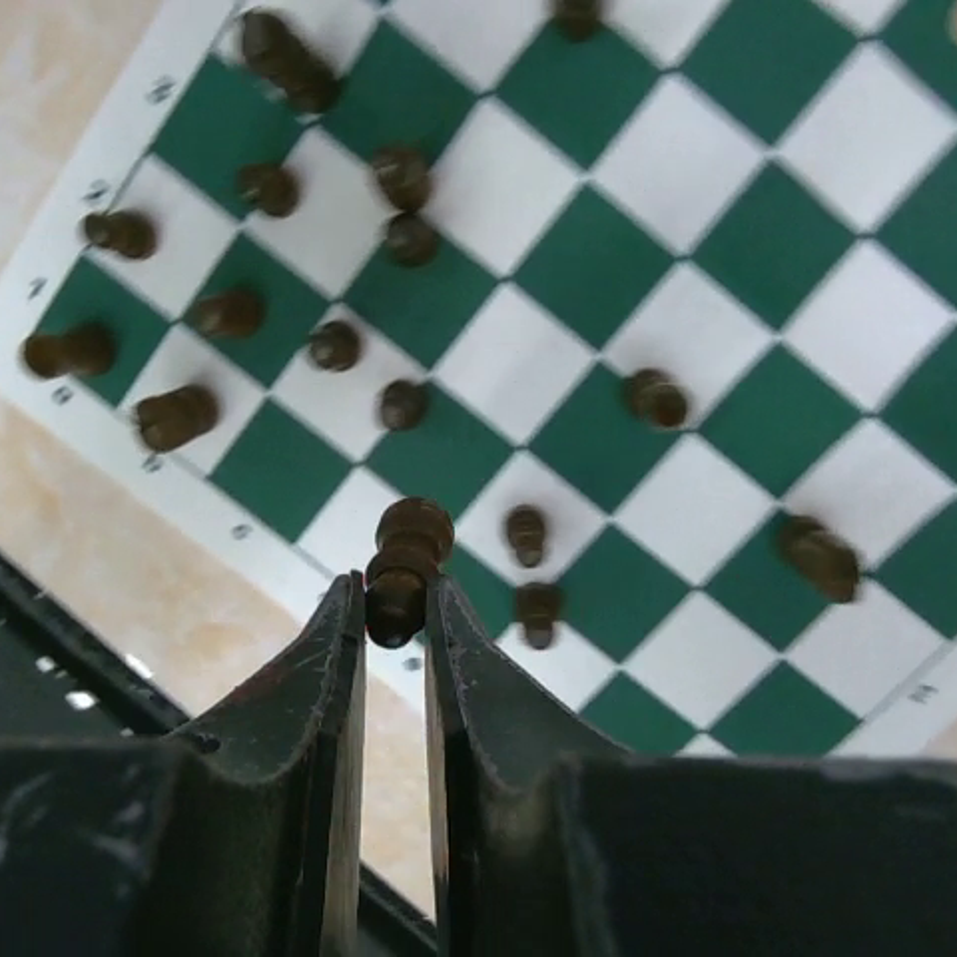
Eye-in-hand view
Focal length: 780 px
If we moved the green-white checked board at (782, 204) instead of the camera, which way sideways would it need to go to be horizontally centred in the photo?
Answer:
Left
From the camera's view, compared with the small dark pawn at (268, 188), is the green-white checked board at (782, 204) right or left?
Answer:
Right
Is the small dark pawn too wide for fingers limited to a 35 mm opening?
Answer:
No
